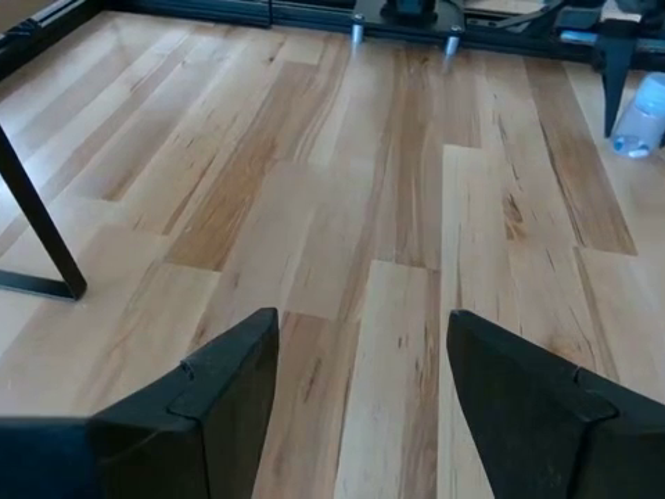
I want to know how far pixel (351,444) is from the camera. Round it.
0.21m
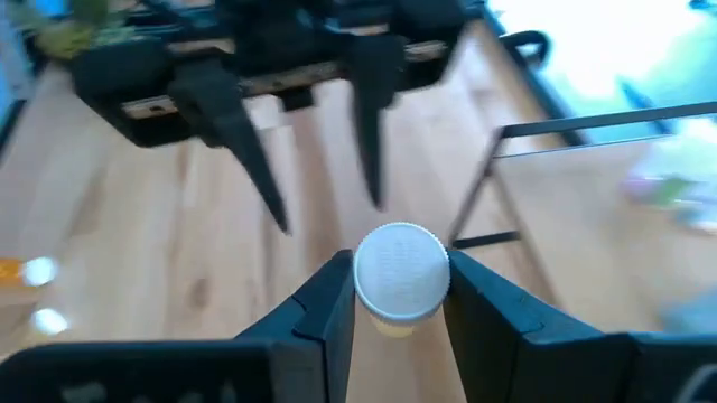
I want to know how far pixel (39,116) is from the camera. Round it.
0.49m
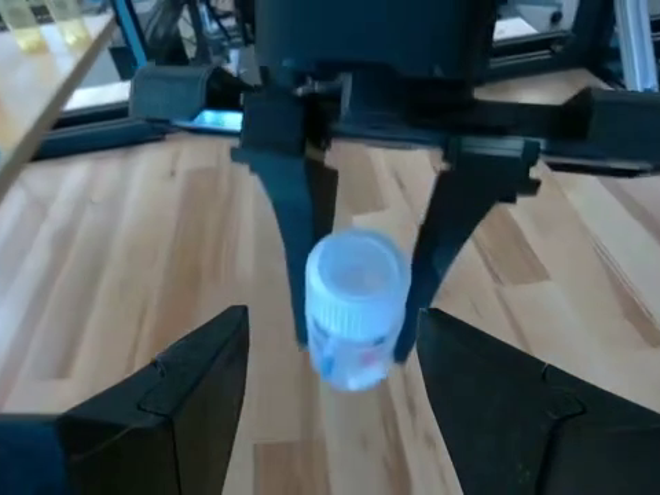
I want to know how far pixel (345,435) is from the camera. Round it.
0.26m
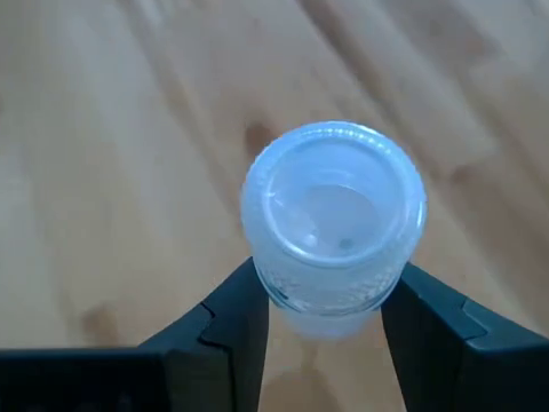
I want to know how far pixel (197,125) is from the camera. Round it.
0.20m
